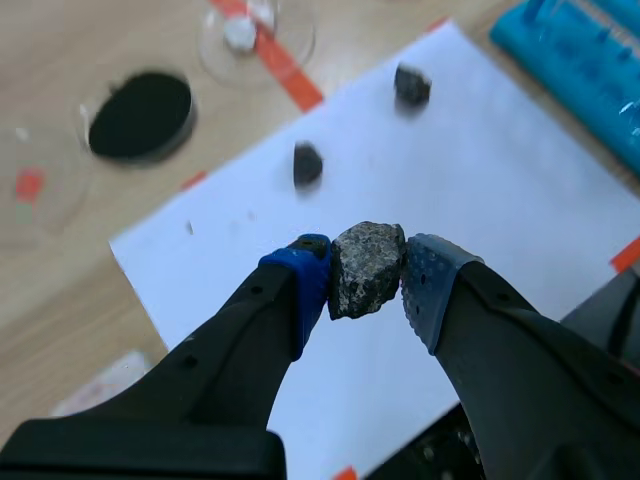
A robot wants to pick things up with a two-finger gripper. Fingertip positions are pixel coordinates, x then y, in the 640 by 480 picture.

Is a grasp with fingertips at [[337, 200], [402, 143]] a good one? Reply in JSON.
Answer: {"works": false, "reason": "misses"}

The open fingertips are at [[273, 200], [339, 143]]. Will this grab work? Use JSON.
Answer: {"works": true}

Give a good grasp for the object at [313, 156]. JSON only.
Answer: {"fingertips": [[280, 166], [339, 171]]}

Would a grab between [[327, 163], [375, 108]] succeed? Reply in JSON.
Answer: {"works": false, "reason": "misses"}

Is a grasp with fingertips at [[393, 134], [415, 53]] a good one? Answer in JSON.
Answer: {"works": true}

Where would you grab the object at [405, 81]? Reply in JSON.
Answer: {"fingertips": [[388, 111], [426, 73]]}

